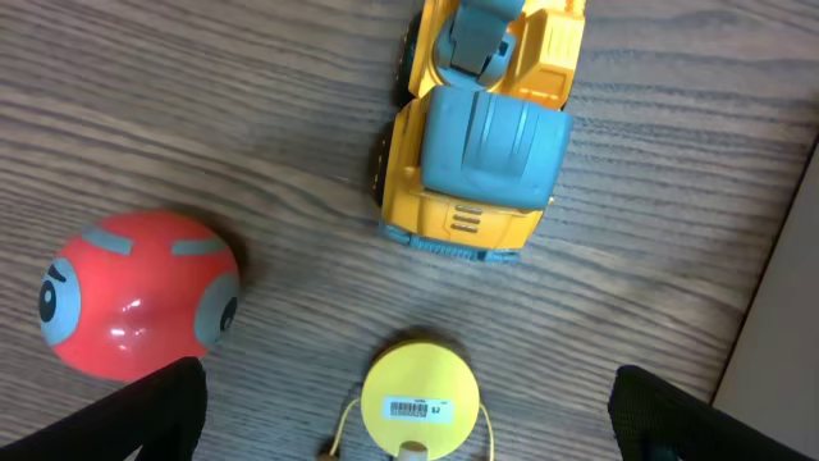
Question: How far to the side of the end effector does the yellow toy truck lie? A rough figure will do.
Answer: 19 mm right

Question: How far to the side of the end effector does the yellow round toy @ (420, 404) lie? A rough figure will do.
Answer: 4 mm right

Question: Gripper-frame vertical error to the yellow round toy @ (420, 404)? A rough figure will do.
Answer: 69 mm down

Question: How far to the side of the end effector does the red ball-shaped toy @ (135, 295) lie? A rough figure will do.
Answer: 80 mm left

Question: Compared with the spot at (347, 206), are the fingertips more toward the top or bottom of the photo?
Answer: bottom

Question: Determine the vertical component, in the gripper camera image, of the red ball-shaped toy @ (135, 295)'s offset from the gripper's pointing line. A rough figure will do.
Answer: 3 mm up

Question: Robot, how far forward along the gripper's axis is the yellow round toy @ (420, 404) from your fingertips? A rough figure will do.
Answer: 53 mm

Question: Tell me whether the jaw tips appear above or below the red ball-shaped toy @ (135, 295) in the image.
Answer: below

